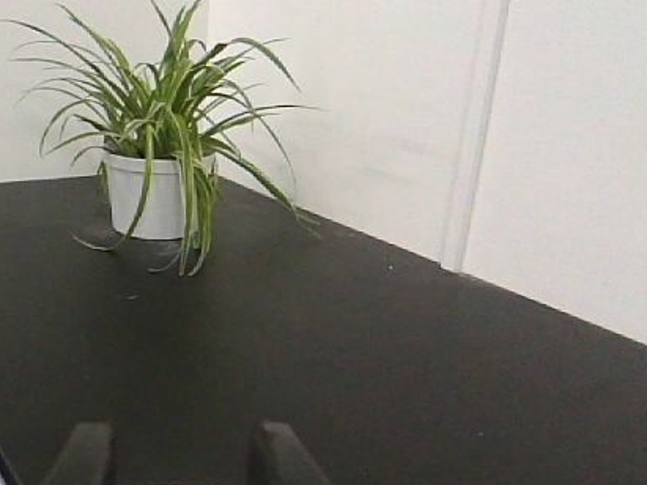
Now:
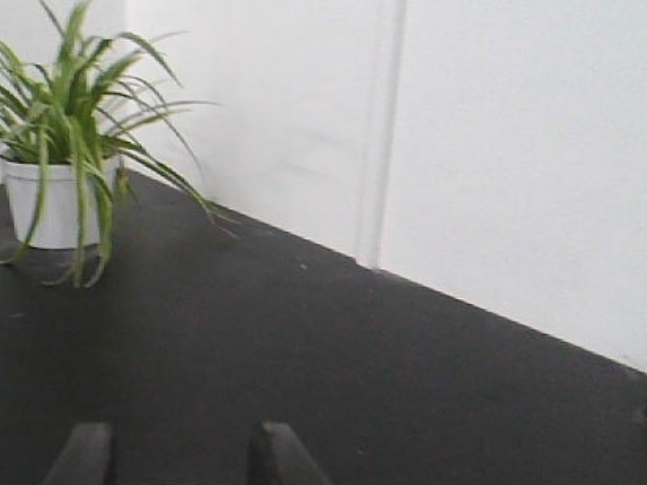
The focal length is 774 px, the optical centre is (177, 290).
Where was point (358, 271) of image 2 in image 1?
[443, 274]
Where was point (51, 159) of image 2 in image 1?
[156, 154]
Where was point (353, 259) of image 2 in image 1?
[437, 262]
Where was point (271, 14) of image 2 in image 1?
[367, 26]
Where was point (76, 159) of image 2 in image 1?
[184, 155]
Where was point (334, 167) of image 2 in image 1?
[423, 174]
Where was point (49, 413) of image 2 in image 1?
[181, 386]
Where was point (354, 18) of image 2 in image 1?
[456, 33]
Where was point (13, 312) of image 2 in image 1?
[128, 295]
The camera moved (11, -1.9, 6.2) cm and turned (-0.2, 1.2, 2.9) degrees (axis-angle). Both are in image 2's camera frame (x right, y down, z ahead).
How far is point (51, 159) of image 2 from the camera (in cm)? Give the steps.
In image 1: (156, 154)
Lens distortion: small
Corrected for the turn = (156, 154) rotated by (0.2, -1.2, -2.9) degrees = (133, 153)
Parallax in x = 133 - 51 = 82 px
Pixels from centre = 133 - 177 = -44 px
Depth = (focal length * move right - pixels from centre * move ahead) / parallax = (774 * 11 - (-44) * 6.2) / 82 = (8514 - (-272.8)) / 82 = 8786.8 / 82 = 107.2 cm
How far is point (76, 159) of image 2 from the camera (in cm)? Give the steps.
In image 1: (184, 155)
Lens distortion: small
Corrected for the turn = (184, 155) rotated by (0.2, -1.2, -2.9) degrees = (161, 152)
Parallax in x = 161 - 76 = 85 px
Pixels from centre = 161 - 177 = -16 px
Depth = (focal length * move right - pixels from centre * move ahead) / parallax = (774 * 11 - (-16) * 6.2) / 85 = (8514 - (-99.2)) / 85 = 8613.2 / 85 = 101.3 cm
